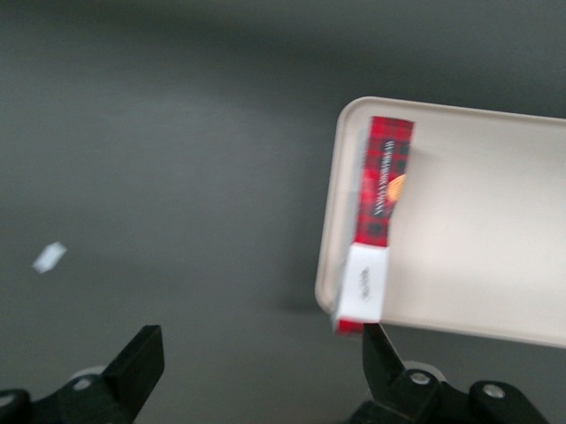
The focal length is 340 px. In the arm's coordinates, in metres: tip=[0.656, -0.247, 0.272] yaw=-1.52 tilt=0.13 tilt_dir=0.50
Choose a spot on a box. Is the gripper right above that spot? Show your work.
Box: pixel (378, 212)
Spot straight below the gripper: (286, 247)
Gap right in the image ≈ 0.088 m
Gap up in the image ≈ 0.048 m
Image right, in the arm's axes = (cos(yaw), sin(yaw)) = (cos(-1.52), sin(-1.52)) = (0.051, -0.999)
Image up, in the arm's axes = (-sin(yaw), cos(yaw)) = (0.999, 0.051)
Move = gap right * image right + gap up * image up = 0.088 * (0.051, -0.999) + 0.048 * (0.999, 0.051) = (0.052, -0.085) m
Goal = tip + move = (0.656, -0.247) + (0.052, -0.085) = (0.708, -0.332) m
Distance to move = sqrt(0.052^2 + (-0.085)^2) = 0.100 m
Lined up (within 0.02 m)? 0.100 >= 0.02, so no
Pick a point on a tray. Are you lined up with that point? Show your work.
Tray: pixel (478, 230)
Spot straight below the gripper: (286, 247)
Gap right in the image ≈ 0.233 m
Gap up in the image ≈ 0.020 m
Image right, in the arm's axes = (cos(yaw), sin(yaw)) = (cos(-1.52), sin(-1.52)) = (0.051, -0.999)
Image up, in the arm's axes = (-sin(yaw), cos(yaw)) = (0.999, 0.051)
Move = gap right * image right + gap up * image up = 0.233 * (0.051, -0.999) + 0.020 * (0.999, 0.051) = (0.032, -0.232) m
Goal = tip + move = (0.656, -0.247) + (0.032, -0.232) = (0.688, -0.479) m
Distance to move = sqrt(0.032^2 + (-0.232)^2) = 0.234 m
Lined up (within 0.02 m)? 0.234 >= 0.02, so no
